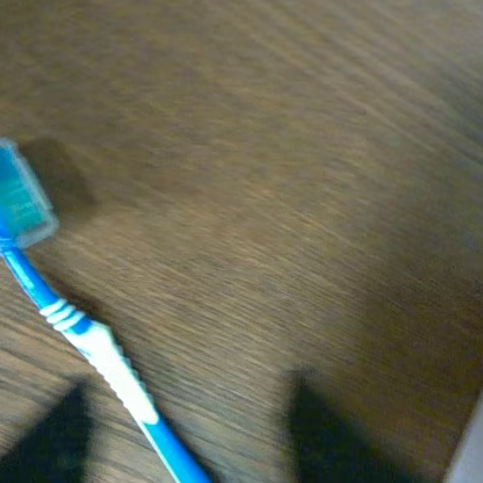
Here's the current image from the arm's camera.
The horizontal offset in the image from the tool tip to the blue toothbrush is 61 millimeters to the left.
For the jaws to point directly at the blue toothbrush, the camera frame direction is up.
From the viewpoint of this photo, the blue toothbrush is 143 millimeters away.
